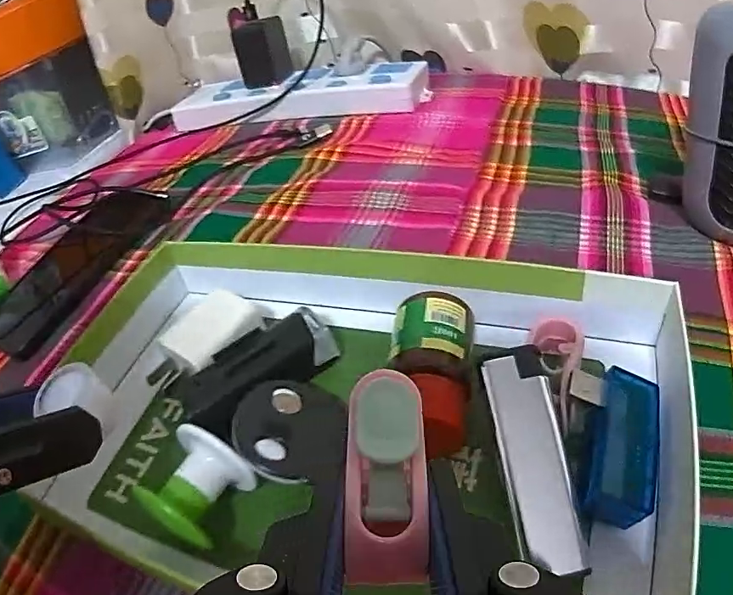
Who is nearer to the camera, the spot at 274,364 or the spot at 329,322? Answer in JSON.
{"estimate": "spot at 274,364"}
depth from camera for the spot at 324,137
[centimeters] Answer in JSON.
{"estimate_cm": 40.2}
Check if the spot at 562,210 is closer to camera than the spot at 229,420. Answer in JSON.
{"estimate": false}
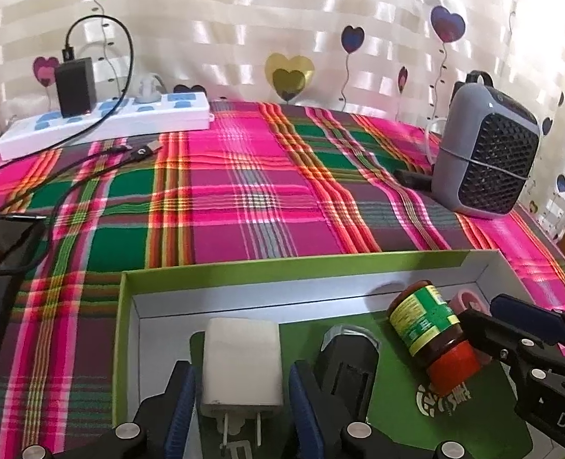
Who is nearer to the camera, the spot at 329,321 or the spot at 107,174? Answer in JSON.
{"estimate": "spot at 329,321"}
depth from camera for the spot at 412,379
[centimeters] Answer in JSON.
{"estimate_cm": 14.3}
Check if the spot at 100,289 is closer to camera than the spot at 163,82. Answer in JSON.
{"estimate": true}
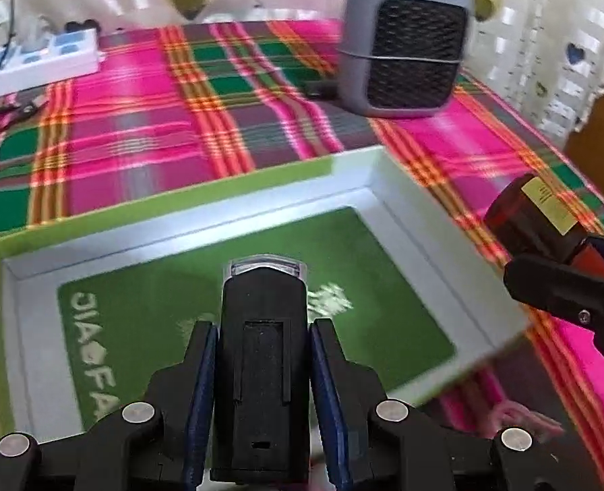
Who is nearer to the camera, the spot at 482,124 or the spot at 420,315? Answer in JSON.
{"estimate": "spot at 420,315"}
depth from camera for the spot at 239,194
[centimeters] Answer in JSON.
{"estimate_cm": 23.0}
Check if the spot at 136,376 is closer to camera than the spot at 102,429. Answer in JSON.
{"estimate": false}
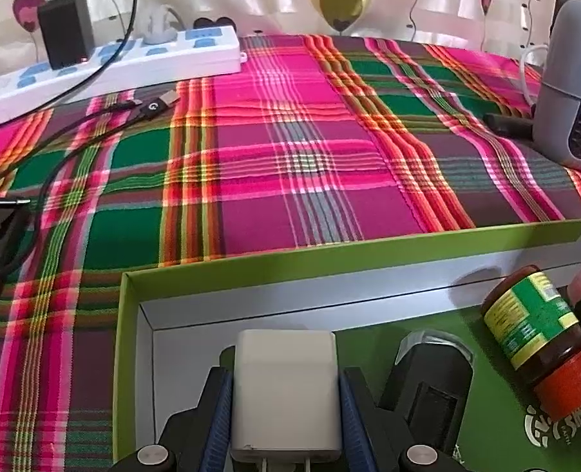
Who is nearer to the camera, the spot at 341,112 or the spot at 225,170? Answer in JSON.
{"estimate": "spot at 225,170"}
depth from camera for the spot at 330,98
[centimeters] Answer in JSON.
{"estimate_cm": 28.8}
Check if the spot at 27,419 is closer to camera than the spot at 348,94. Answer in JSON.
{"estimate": true}
